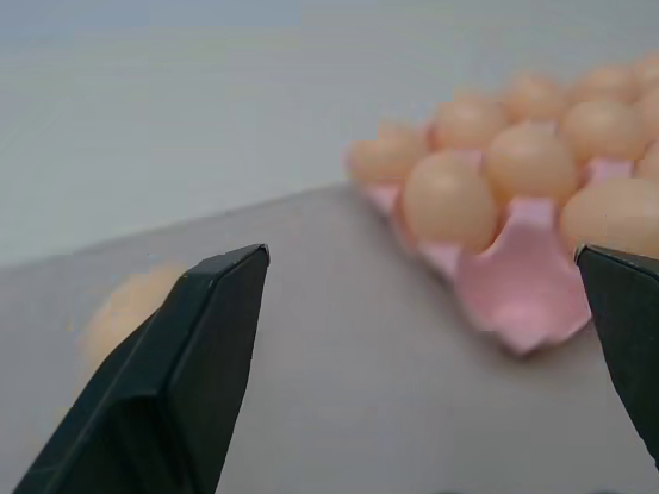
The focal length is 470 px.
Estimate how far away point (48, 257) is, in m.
0.222
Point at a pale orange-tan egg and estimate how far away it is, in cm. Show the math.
Position in the image: (527, 163)
Edges: (484, 164), (574, 162)
Apparent size = √((574 - 484)² + (164 - 162)²) = 90 px
Physical size ≈ 4.0 cm
Depth = focal length · physical size / apparent size = 470 · 4.0 / 90 = 20.9 cm
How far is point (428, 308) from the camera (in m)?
0.194
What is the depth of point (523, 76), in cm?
26.3
